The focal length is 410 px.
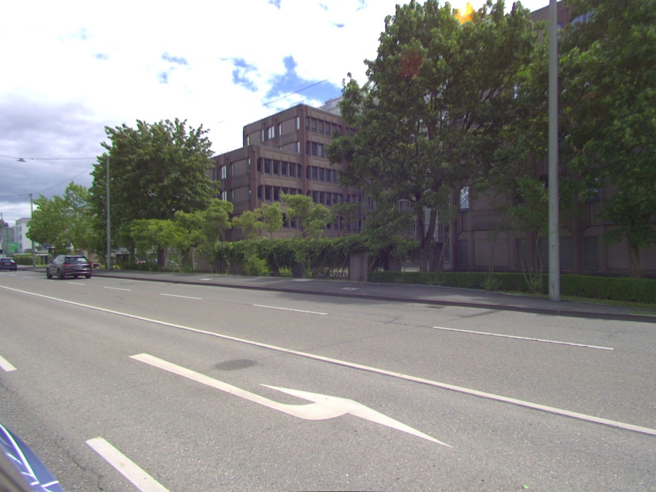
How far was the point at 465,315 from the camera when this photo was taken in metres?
9.84

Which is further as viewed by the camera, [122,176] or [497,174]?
[122,176]

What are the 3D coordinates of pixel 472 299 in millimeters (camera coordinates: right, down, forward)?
(4258, 1530, 11920)

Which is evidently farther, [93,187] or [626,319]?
[93,187]

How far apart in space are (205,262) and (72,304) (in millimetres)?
21327

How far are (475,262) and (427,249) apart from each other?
25.2ft

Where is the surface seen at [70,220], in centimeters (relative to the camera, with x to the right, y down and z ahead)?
(-3189, -307, 5187)

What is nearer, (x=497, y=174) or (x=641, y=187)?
(x=641, y=187)

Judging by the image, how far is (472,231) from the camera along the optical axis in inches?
1056

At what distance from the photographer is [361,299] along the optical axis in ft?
44.5

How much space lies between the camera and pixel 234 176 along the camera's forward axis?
48.2 meters

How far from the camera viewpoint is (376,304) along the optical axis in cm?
1232

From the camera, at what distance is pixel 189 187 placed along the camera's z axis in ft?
130

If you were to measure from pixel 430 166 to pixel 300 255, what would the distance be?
30.0ft

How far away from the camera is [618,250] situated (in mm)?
21035

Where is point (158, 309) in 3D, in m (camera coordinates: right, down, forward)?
(-4.80, 1.76, 11.78)

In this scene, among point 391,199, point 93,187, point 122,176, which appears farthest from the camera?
point 93,187

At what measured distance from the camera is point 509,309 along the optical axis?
405 inches

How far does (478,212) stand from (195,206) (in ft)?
88.4

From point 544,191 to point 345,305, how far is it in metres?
7.86

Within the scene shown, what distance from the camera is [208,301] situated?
14063 mm

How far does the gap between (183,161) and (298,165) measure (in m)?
15.4

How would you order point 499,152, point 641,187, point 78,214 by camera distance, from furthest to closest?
point 78,214, point 499,152, point 641,187
